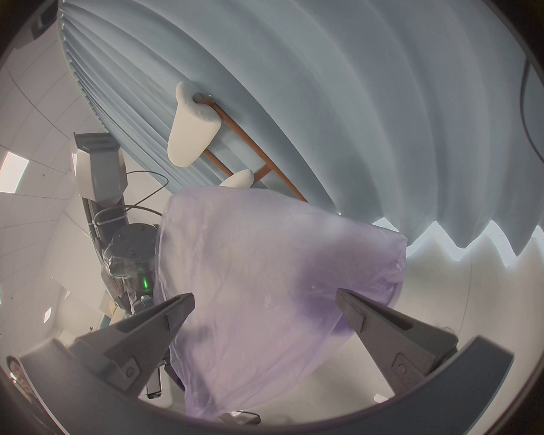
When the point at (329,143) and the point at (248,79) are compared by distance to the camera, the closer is the point at (248,79).
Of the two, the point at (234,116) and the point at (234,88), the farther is the point at (234,116).
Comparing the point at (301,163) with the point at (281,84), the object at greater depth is the point at (301,163).
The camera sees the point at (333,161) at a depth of 0.39 meters.
